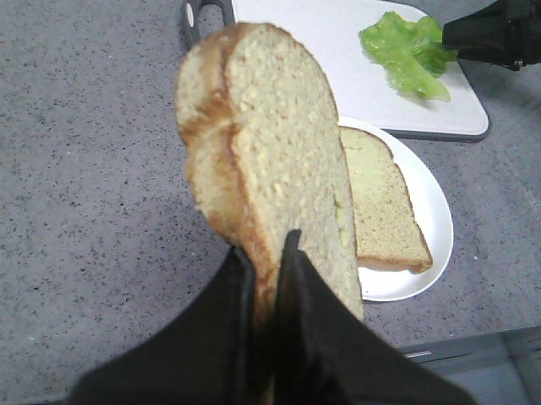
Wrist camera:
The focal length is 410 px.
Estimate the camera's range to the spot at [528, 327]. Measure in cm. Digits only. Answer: 36.4
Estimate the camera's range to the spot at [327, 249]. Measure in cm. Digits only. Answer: 15.1
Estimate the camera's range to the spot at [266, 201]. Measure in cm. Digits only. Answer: 11.5
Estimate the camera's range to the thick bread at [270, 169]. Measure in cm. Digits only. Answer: 12.0
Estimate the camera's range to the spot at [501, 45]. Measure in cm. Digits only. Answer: 45.8
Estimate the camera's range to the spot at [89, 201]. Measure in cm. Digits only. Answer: 30.7
